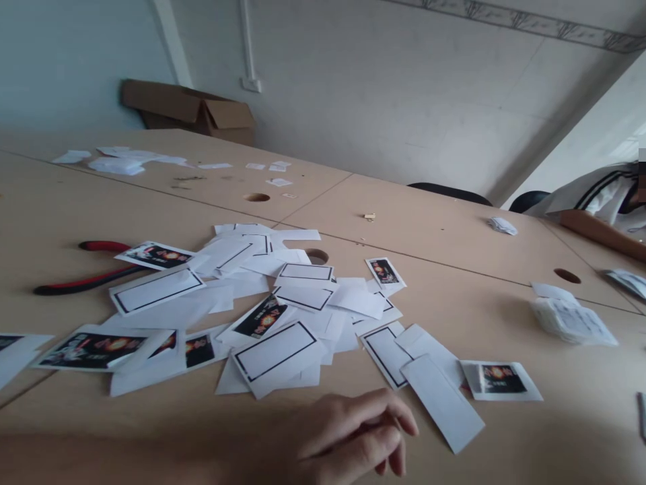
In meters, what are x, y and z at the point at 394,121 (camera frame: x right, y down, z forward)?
(0.487, -1.100, 1.381)

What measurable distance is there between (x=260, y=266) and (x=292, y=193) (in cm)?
31.1

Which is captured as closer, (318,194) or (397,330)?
(397,330)

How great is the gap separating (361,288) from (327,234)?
6.44 inches

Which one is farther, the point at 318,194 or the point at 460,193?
the point at 460,193

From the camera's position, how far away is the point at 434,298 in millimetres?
294

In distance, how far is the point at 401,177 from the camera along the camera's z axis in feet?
5.16

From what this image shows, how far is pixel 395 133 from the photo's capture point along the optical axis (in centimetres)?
143.6

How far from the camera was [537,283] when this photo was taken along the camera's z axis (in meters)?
0.33

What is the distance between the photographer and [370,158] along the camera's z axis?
1.59m

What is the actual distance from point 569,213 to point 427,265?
2.414ft

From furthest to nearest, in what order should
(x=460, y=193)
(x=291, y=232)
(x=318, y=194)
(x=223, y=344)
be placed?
(x=460, y=193) > (x=318, y=194) > (x=291, y=232) > (x=223, y=344)

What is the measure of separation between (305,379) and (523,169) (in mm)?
1957

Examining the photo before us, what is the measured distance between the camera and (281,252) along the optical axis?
0.34 m

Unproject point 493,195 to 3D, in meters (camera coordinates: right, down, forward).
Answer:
(1.344, -0.505, 1.436)

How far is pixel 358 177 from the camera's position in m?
0.74

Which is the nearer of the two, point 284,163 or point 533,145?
point 284,163

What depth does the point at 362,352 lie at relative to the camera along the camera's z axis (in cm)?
22.0

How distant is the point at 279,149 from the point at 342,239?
1599mm

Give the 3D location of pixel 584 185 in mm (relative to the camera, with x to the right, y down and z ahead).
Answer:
(976, -290, 602)

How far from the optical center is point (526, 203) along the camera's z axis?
0.92m

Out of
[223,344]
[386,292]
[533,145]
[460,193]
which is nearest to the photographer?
[223,344]

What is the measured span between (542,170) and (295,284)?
332.7 centimetres
